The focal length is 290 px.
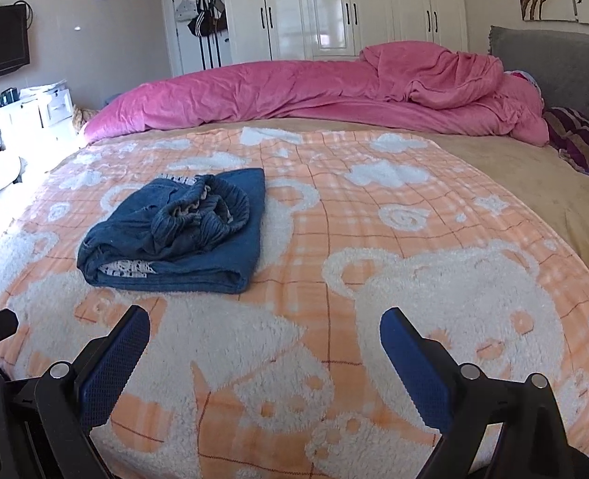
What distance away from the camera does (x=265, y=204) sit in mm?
381

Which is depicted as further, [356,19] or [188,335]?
[356,19]

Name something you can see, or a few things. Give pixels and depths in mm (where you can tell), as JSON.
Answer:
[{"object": "grey headboard", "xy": [567, 58]}, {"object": "rumpled pink duvet", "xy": [337, 95], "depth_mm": 791}]

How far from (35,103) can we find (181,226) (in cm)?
169.7

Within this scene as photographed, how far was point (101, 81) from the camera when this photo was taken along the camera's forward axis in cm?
179.2

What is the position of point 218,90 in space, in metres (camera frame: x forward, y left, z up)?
(0.833, 0.243, 0.491)

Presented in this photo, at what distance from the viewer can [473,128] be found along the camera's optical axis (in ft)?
2.301

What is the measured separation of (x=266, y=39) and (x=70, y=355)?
9.315 feet

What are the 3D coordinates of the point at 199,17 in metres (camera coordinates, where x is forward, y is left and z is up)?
(2.465, 1.030, 2.590)

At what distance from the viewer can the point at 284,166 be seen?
477mm

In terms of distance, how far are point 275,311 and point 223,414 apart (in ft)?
0.299

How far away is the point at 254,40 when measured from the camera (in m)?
2.226

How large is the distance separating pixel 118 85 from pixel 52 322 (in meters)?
2.741

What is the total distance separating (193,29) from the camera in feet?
8.405

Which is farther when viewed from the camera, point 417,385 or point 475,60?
point 475,60

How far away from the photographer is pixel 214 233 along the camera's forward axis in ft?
0.879

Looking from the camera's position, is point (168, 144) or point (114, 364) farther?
point (168, 144)

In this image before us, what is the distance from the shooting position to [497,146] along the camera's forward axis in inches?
24.42
